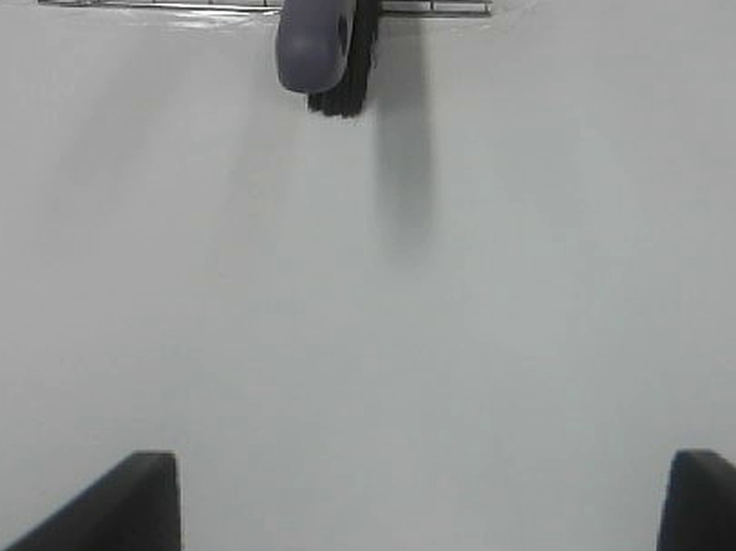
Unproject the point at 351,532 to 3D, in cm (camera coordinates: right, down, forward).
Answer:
(-0.6, 10.4, 36.7)

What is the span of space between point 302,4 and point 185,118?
18.5cm

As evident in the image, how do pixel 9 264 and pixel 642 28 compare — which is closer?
pixel 9 264

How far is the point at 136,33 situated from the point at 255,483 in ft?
1.106

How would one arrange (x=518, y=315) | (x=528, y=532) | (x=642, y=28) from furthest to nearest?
(x=642, y=28), (x=518, y=315), (x=528, y=532)

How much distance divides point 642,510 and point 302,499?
14.0 cm

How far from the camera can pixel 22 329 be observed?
1.450 ft

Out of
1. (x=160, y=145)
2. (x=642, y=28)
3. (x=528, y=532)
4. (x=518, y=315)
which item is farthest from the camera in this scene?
(x=642, y=28)

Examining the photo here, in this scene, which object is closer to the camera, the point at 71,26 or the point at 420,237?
the point at 420,237

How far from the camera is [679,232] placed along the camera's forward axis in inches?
18.31

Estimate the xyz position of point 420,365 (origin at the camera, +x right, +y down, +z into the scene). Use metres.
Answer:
(0.024, 0.042, 0.418)

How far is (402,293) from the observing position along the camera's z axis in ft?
1.464

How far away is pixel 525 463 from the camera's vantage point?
1.256 feet

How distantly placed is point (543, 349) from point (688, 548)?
12.41 inches

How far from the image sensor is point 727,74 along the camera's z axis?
1.797 feet

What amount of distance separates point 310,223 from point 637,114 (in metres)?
0.206

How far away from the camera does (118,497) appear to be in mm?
101

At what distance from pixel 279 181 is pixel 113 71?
147mm

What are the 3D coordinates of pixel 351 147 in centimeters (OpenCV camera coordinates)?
(-0.9, -7.3, 51.8)

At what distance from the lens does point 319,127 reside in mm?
530

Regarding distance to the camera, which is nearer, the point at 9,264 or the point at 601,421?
the point at 601,421

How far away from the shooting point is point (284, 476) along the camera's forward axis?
1.262ft

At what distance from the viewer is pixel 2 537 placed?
0.374 meters
